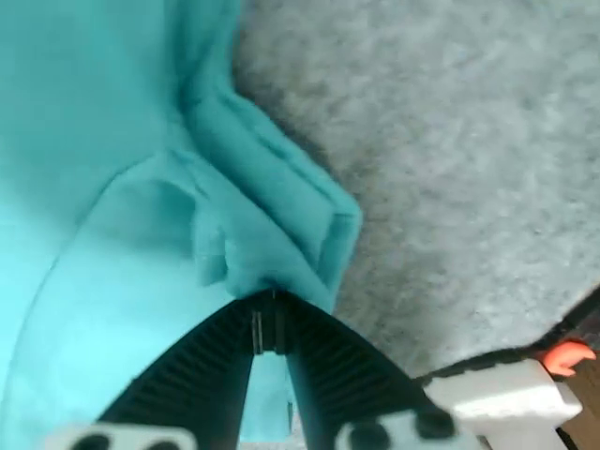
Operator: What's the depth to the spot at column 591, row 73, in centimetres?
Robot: About 11.8 cm
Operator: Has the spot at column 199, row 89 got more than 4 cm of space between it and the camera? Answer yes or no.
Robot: Yes
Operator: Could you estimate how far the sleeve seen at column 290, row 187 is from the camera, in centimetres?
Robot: About 11.3 cm
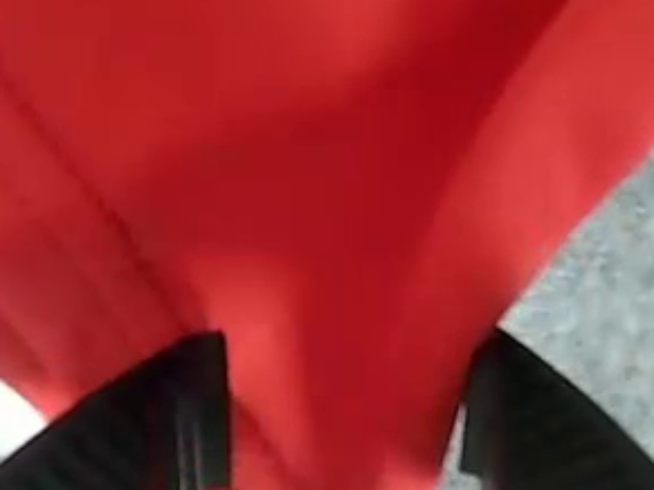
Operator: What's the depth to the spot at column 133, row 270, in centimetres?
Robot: About 12.4 cm
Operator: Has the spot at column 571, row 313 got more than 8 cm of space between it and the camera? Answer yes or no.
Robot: Yes
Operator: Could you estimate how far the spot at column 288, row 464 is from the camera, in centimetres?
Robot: About 13.4 cm
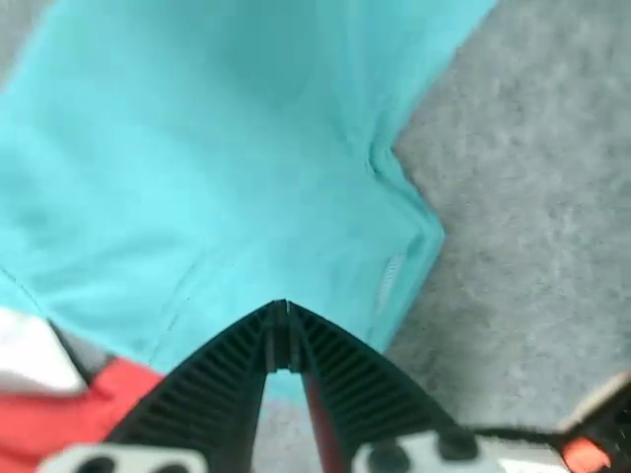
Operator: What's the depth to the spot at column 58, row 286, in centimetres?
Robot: About 22.6 cm
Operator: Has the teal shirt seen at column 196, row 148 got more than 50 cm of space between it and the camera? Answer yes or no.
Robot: No
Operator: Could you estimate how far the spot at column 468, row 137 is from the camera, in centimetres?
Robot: About 19.8 cm
